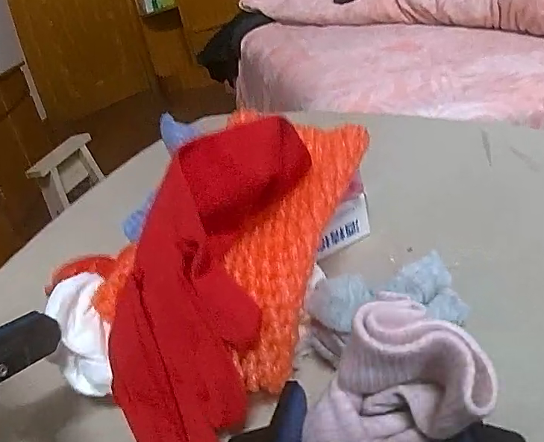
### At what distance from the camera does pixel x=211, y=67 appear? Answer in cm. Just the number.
186.0

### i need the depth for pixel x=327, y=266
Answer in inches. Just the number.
10.6

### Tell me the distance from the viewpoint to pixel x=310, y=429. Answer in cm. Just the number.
10.2

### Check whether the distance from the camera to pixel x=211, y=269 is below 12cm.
No

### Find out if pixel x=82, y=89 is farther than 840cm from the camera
No

